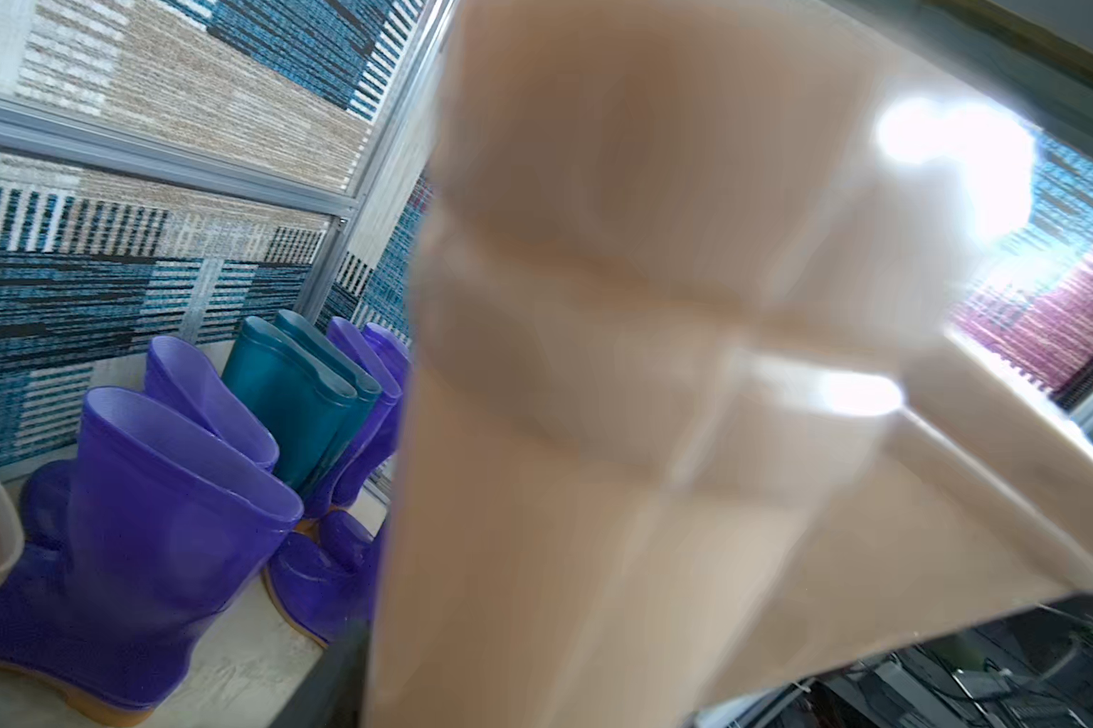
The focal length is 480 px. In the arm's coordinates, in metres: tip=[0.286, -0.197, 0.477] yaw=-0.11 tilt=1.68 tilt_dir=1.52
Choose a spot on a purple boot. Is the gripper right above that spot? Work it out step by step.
Purple boot: pixel (95, 619)
Going straight down, the gripper lands at: (488, 644)
Error right in the picture ≈ -0.170 m
Error up in the picture ≈ 0.227 m
Picture right, in the arm's axes = (cos(yaw), sin(yaw)) = (cos(-0.11), sin(-0.11)) = (0.994, -0.110)
Picture up, in the arm's axes = (-sin(yaw), cos(yaw)) = (0.110, 0.994)
Move = error right · picture right + error up · picture up = -0.170 · (0.994, -0.110) + 0.227 · (0.110, 0.994) = (-0.144, 0.244) m
New position = tip + move = (0.286, -0.197) + (-0.144, 0.244) = (0.142, 0.047) m
Distance to move = √((-0.144)² + 0.244²) = 0.283 m
Lined up (within 0.02 m)? 0.283 ≥ 0.02, so no
